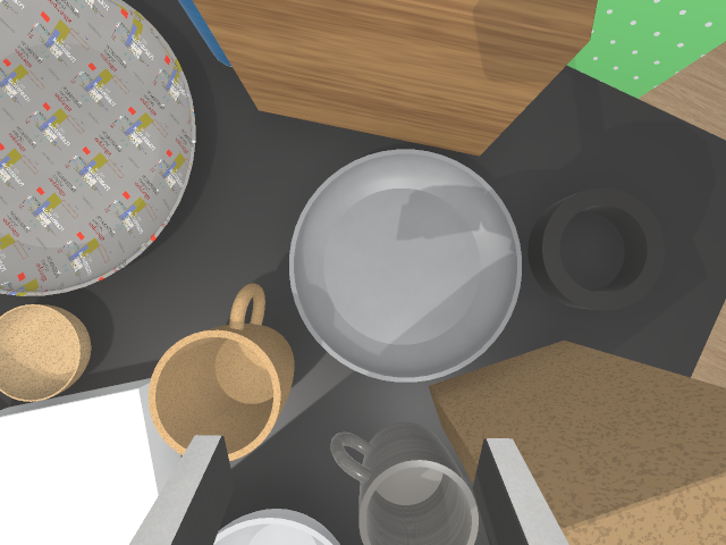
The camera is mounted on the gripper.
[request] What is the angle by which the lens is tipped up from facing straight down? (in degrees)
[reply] 1
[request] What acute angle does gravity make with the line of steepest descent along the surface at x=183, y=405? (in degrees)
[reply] 3
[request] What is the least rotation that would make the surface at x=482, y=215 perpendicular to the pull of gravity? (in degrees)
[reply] 37
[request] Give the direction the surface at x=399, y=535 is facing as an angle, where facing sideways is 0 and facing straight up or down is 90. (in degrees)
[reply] 2
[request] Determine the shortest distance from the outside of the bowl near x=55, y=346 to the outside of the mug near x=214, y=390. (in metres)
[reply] 0.095
